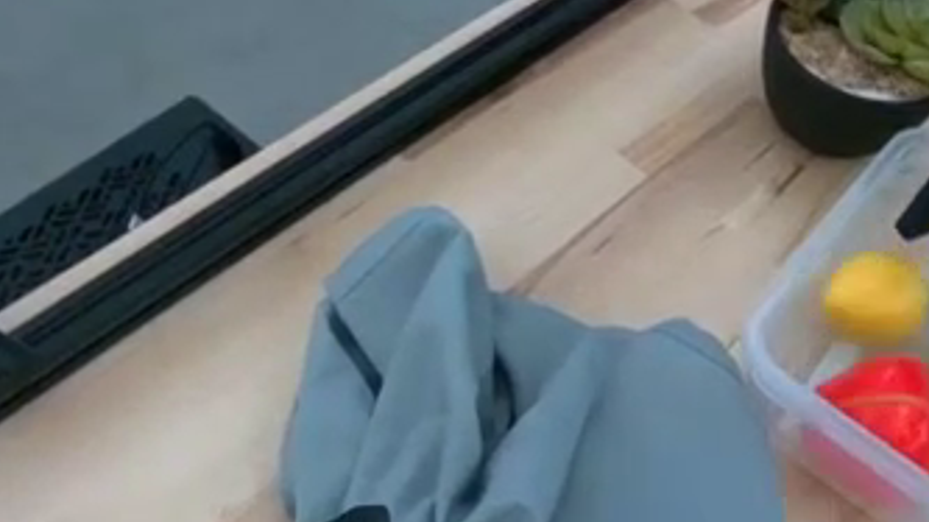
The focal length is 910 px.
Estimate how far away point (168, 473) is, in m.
0.361
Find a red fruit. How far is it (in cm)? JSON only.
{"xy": [888, 392], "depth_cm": 36.0}
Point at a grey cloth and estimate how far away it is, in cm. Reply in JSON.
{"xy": [553, 442], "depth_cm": 31.7}
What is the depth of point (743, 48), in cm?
52.5
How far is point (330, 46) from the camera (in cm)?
165.5
